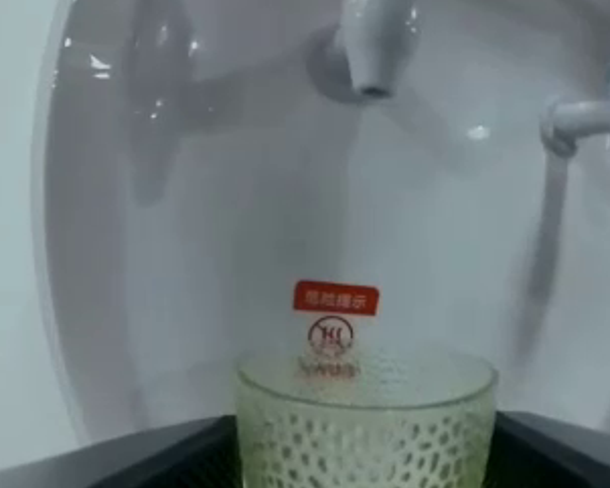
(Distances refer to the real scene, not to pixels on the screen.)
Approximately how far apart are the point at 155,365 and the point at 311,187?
11.7 cm

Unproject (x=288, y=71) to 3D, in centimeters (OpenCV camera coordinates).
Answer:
(-0.9, -7.6, 12.9)

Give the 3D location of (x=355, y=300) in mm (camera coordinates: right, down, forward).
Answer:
(24, 27, 140)

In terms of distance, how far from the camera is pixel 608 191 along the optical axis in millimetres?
133

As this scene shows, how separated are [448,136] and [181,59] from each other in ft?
0.421

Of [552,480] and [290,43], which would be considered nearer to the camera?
[552,480]

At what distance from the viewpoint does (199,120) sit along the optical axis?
0.131 m

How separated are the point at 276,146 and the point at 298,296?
0.223 feet

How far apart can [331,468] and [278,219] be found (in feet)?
0.326

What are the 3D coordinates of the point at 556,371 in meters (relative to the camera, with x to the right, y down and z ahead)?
(0.161, 0.082, 0.147)

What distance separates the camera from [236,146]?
0.436ft

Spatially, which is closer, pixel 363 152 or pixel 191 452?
pixel 191 452

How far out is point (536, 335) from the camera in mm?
144

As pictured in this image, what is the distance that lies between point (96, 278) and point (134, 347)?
3.9cm

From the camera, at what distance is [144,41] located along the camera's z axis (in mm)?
127

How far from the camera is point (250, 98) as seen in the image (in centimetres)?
13.0

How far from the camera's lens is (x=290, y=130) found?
5.20 inches

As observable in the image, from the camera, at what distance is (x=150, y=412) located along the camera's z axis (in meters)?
0.146

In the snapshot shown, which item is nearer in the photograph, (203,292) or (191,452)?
(191,452)

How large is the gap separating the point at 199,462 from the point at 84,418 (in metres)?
0.120

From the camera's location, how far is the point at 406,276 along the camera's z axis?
13.9 centimetres
